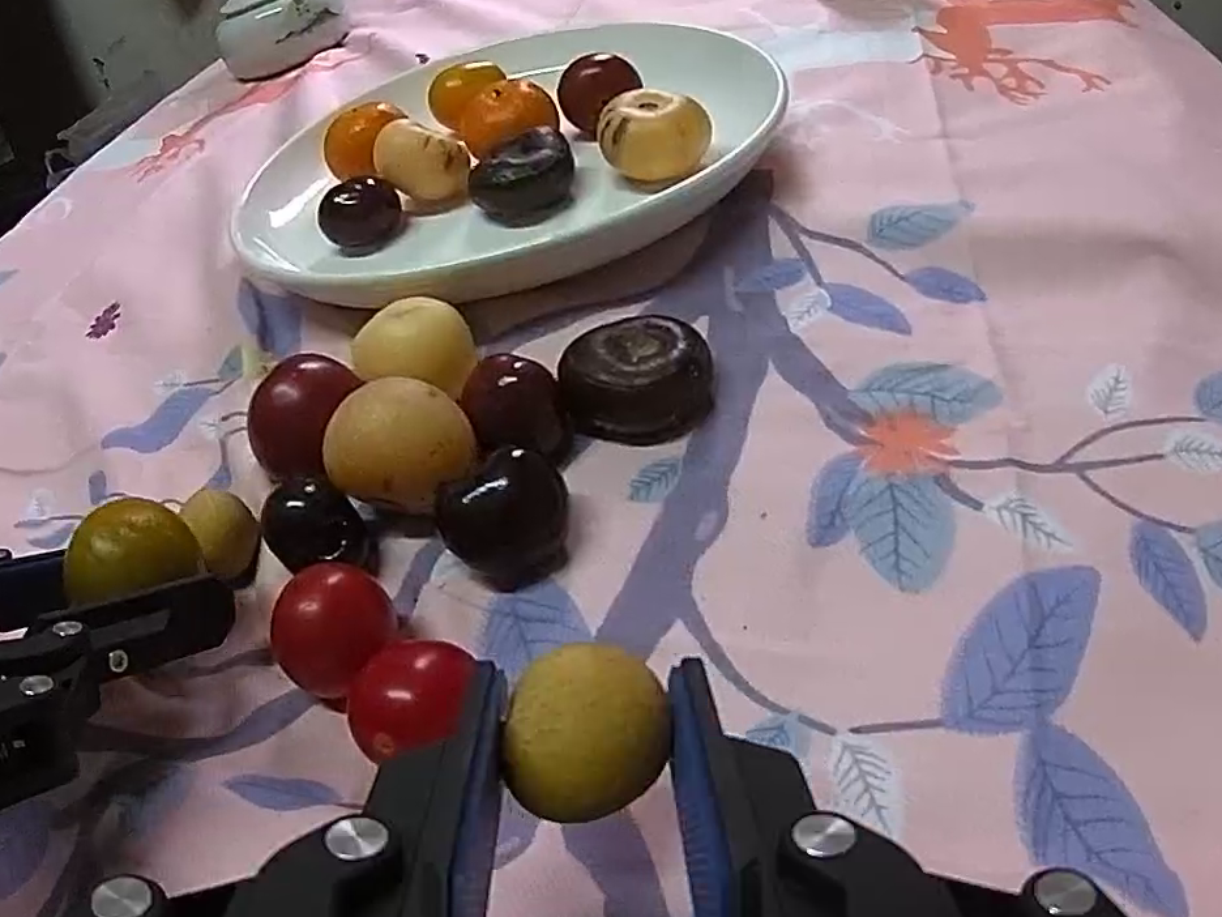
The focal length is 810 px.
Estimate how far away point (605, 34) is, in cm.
40.0
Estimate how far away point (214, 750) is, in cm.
17.5
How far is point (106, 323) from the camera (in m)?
0.371
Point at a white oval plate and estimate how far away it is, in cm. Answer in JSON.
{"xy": [693, 62], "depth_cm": 36.5}
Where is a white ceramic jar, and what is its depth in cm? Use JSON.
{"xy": [287, 15], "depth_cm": 61.6}
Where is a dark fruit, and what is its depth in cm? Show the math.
Pixel: (636, 380)
Edge pixels: (558, 379), (712, 379)
Size in pixels = 712 − 558 = 154 px
Real size ≈ 4.3 cm
Distance from the camera = focal length × real size / size in pixels = 810 × 4.3 / 154 = 22.6 cm
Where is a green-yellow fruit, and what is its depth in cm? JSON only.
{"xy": [585, 740], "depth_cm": 10.5}
